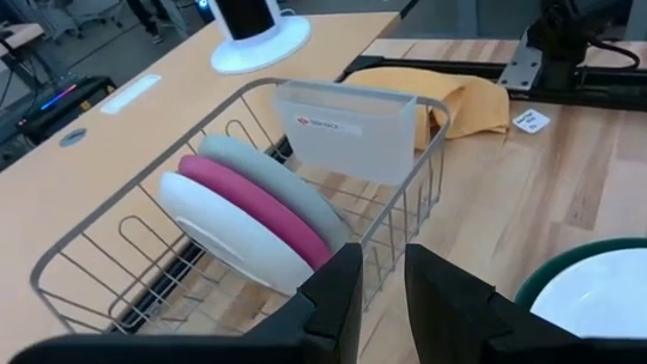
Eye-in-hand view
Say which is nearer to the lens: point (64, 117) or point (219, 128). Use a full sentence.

Of point (64, 117) and point (219, 128), the camera is closer to point (219, 128).

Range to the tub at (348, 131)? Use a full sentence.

The scene depth at the tub at (348, 131) is 45.4 centimeters.

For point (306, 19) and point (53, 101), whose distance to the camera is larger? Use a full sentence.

For point (306, 19) versus point (53, 101), the deeper object is point (53, 101).

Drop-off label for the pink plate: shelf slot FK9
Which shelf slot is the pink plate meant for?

The pink plate is meant for shelf slot FK9.

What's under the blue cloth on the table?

The cloth is yellow-orange, not blue.

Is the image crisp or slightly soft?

Slightly soft

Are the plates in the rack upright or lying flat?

Upright, leaning at an angle

